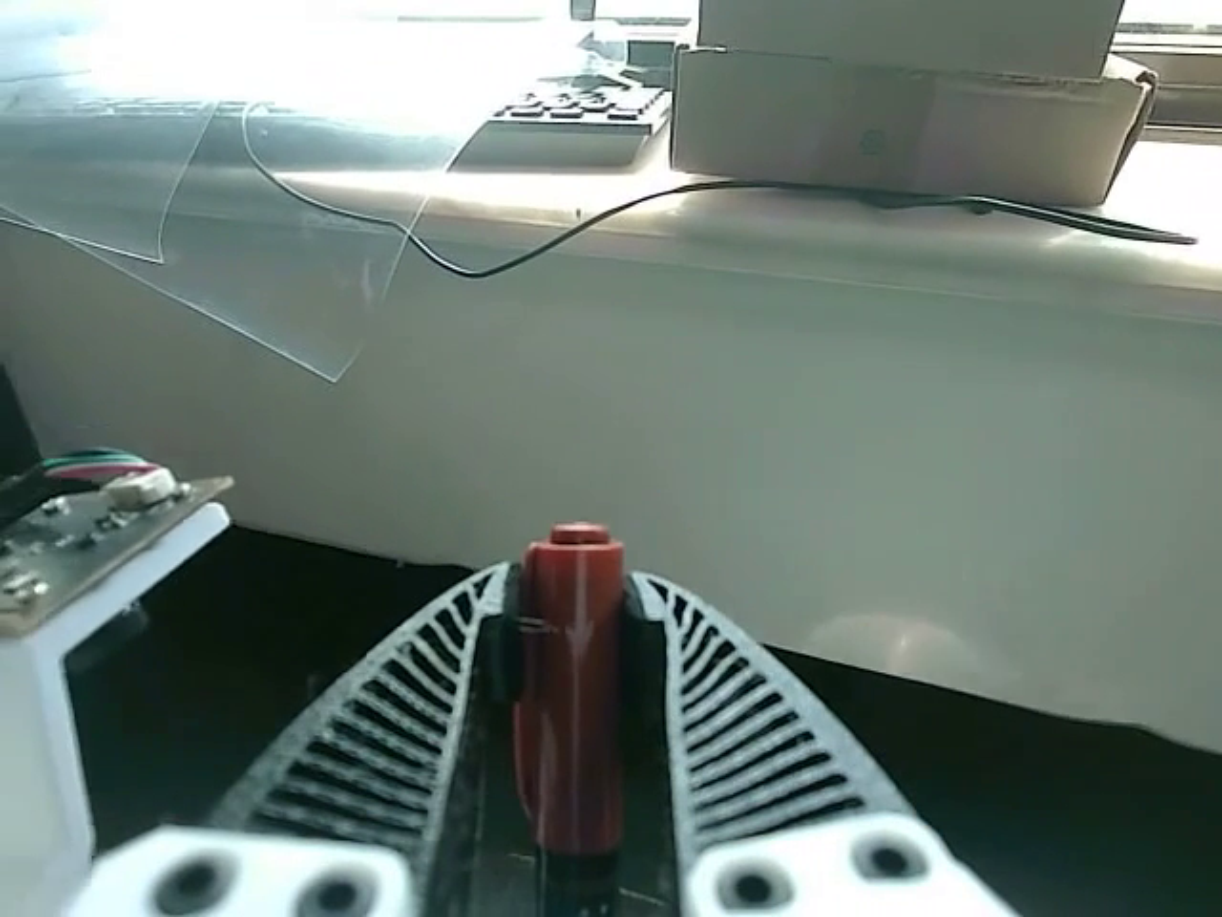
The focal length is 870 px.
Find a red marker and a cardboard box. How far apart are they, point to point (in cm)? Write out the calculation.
Red marker: at (566, 715), depth ≈ 12.9 cm
Cardboard box: at (757, 115), depth ≈ 36.4 cm
Difference across the image ≈ 19.1 cm
Depth difference = 36.4 − 12.9 = 23.5 cm
Total distance = √(difference across the image² + depth difference²) = √(19.1² + 23.5²) = 30.3 cm
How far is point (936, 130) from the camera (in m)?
0.348
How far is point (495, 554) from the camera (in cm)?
53.9
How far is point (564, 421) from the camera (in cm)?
46.0
